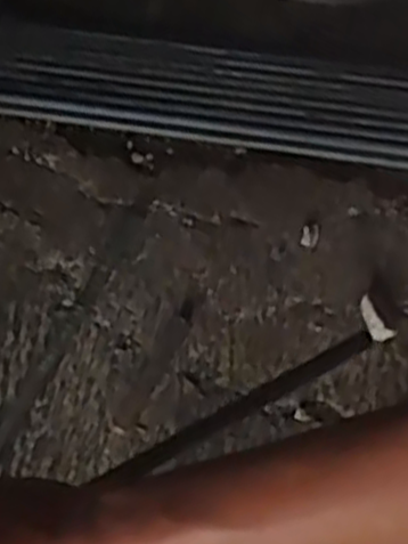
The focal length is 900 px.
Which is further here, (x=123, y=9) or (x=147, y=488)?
(x=123, y=9)

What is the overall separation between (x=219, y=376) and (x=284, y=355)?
0.195 feet

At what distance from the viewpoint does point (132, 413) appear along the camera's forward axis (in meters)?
0.723

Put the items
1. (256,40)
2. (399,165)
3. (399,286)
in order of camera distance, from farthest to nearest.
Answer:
(256,40)
(399,165)
(399,286)

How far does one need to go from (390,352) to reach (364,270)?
3.18 inches

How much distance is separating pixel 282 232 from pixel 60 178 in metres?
0.211

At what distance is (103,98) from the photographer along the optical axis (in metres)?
0.919

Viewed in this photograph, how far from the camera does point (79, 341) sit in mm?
762

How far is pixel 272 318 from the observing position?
2.525 feet

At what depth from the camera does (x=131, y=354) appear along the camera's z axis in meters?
0.754

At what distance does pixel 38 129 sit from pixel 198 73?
0.166 m

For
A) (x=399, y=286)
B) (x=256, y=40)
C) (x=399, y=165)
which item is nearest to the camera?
(x=399, y=286)

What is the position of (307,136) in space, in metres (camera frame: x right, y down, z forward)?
(0.101, -0.131, 0.900)

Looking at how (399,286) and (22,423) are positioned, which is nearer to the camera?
(22,423)

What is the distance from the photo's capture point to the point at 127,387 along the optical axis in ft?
2.418

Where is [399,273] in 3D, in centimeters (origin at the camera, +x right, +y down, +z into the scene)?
(17.3, 0.1, 80.0)

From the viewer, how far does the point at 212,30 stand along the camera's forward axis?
1.014 metres

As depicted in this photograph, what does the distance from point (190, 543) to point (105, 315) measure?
1.296 ft

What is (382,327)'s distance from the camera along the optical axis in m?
0.745

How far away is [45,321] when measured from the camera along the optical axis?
772 millimetres

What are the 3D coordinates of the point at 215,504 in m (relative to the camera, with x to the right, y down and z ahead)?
(0.005, 0.104, 0.396)

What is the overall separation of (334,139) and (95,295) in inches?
11.40

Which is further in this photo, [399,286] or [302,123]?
[302,123]
